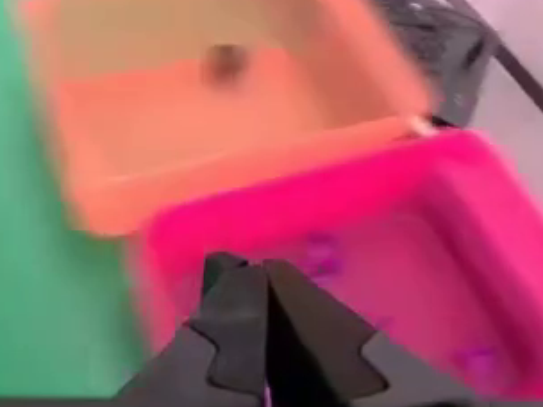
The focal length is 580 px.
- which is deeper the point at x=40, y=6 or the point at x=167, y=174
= point at x=40, y=6
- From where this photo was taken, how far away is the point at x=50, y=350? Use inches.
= 10.0
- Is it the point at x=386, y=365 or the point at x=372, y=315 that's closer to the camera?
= point at x=386, y=365
